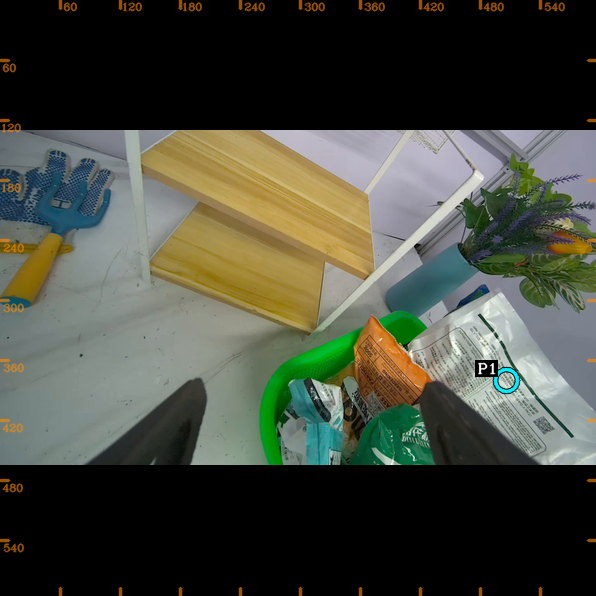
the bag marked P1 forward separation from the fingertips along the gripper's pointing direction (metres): 0.14
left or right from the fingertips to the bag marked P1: right
